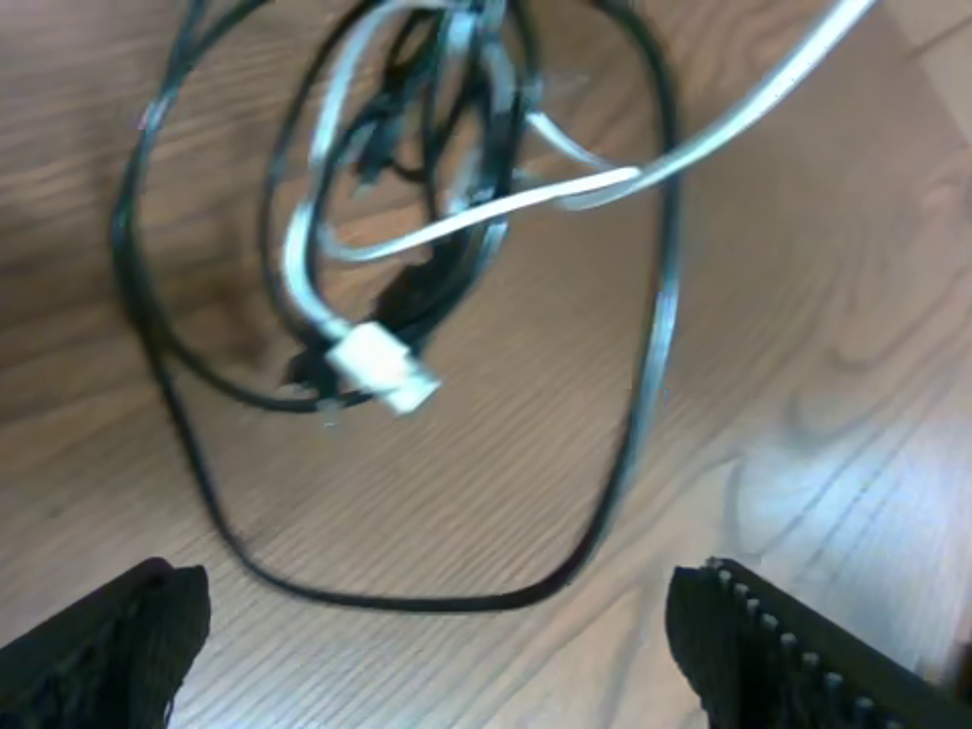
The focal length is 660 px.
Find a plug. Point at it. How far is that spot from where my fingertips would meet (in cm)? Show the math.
Where the fingertips would meet: pixel (436, 598), depth ≈ 9.5 cm
Plug: pixel (367, 357), depth ≈ 16.4 cm
Ahead = object depth − fingertip depth = 16.4 − 9.5 = 6.9 cm
Right of the fingertips ≈ -1.8 cm
Down from the fingertips ≈ -3.6 cm
Total distance = √(ahead² + right² + down²) = √(6.9² + (-1.8)² + (-3.6)²) = 8.0 cm
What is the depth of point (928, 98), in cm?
62.9
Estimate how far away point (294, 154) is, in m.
0.277
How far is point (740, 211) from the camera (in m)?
0.421
